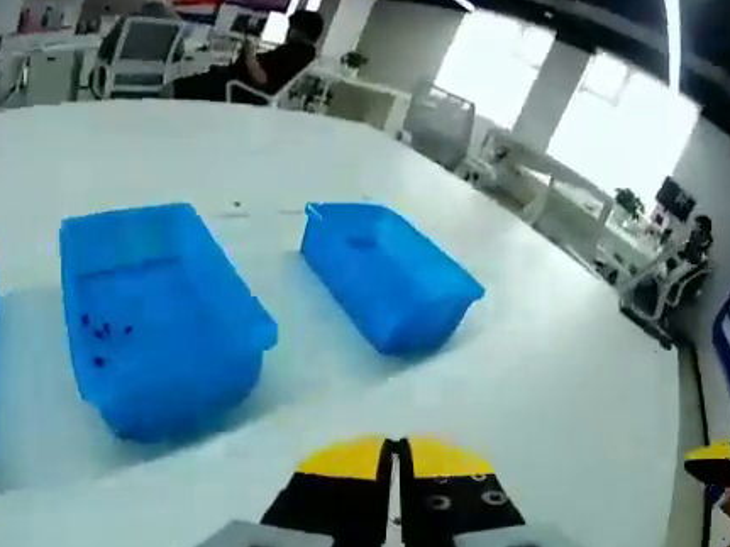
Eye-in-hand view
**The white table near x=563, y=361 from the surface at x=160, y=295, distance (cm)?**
~43.7 centimeters

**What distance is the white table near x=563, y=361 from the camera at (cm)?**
~38.2 centimeters

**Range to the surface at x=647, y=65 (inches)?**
~107.5 inches

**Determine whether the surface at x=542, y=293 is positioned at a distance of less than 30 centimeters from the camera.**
no

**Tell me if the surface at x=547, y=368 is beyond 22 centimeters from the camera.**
yes

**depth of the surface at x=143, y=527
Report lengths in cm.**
~12.1 centimeters

